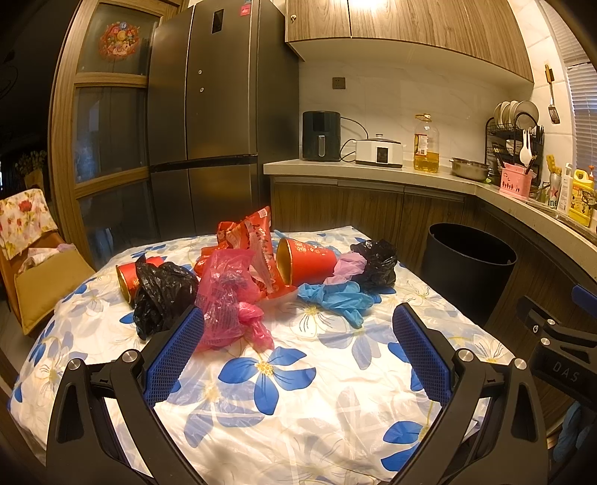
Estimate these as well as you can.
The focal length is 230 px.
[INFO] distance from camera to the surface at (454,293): 0.351 metres
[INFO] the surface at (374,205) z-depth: 0.951 metres
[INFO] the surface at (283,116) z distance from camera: 1.148 metres
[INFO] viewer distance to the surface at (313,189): 1.009 metres
